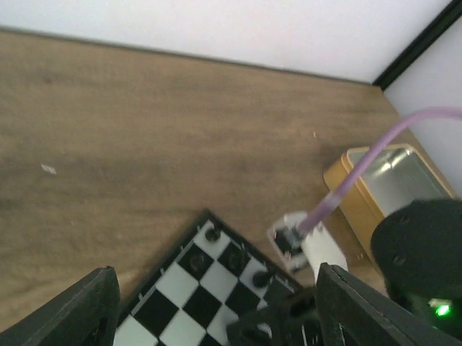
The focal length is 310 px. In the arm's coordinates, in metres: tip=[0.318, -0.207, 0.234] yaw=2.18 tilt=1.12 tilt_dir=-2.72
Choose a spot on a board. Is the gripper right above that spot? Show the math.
Board: at (177, 314)
Spot straight below the gripper: below the picture
Error right in the picture ≈ 0.042 m
Error up in the picture ≈ 0.035 m
Picture right, in the arm's axes = (cos(yaw), sin(yaw)) = (cos(2.18), sin(2.18)) = (-0.572, 0.820)
Picture up, in the arm's axes = (-sin(yaw), cos(yaw)) = (-0.820, -0.572)
Move = error right × picture right + error up × picture up = 0.042 × (-0.572, 0.820) + 0.035 × (-0.820, -0.572) = (-0.053, 0.014) m
New position = tip + move = (0.318, -0.207) + (-0.053, 0.014) = (0.265, -0.193) m
Length of the move = √((-0.053)² + 0.014²) = 0.055 m
Lined up (within 0.02 m)? 0.055 ≥ 0.02, so no
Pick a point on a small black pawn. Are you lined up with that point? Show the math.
Small black pawn: at (211, 235)
Spot straight below the gripper: below the picture
Error right in the picture ≈ 0.072 m
Error up in the picture ≈ 0.118 m
Picture right, in the arm's axes = (cos(yaw), sin(yaw)) = (cos(2.18), sin(2.18)) = (-0.572, 0.820)
Picture up, in the arm's axes = (-sin(yaw), cos(yaw)) = (-0.820, -0.572)
Move = error right × picture right + error up × picture up = 0.072 × (-0.572, 0.820) + 0.118 × (-0.820, -0.572) = (-0.138, -0.008) m
New position = tip + move = (0.318, -0.207) + (-0.138, -0.008) = (0.180, -0.215) m
Length of the move = √((-0.138)² + (-0.008)²) = 0.138 m
Lined up (within 0.02 m)? 0.138 ≥ 0.02, so no
